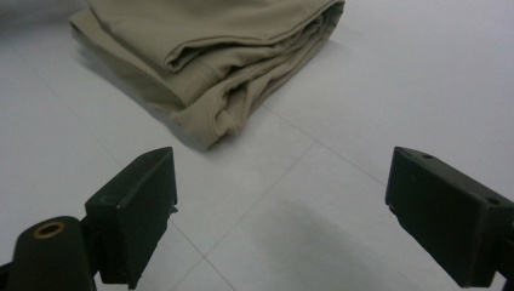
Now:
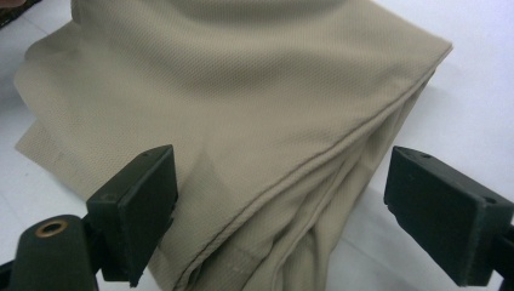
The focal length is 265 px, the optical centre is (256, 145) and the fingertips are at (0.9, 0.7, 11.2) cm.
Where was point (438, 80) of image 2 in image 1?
[338, 38]
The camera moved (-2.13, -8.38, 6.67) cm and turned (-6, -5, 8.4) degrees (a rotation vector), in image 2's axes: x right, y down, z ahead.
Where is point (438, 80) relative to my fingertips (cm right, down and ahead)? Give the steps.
In image 1: (338, 38)
Lens distortion: small
Without the rotation = (338, 38) rotated by (6, 5, -8.4) degrees = (349, -13)
Parallax in y = -13 - 80 = -93 px
Pixels from centre = -13 - 145 = -158 px
Depth = (focal length * move down - pixels from centre * move ahead) / parallax = (265 * (-8.38) - (-158) * 6.67) / (-93) = (-2220.7 - (-1053.86)) / (-93) = -1166.84 / (-93) = 12.5 cm
Right of the camera = (x - centre x) * depth / focal length = (438 - 256) * 12.5 / 265 = 8.6 cm
Down from the camera = (y - centre y) * depth / focal length = (80 - 145) * 12.5 / 265 = -3.1 cm
Offset = (right, down, depth) - fingertips = (8.6, -3.1, 12.5) - (0.9, 0.7, 11.2) = (7.7, -3.8, 1.3) cm
Between the fingers? no
